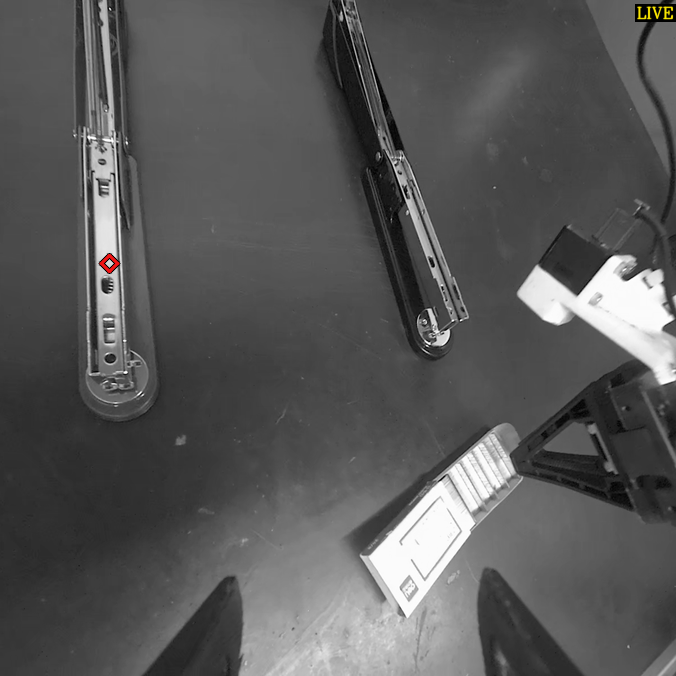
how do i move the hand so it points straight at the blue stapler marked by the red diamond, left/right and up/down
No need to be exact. 121 mm left / 45 mm up
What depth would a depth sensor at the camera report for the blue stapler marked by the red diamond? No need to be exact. 187 mm
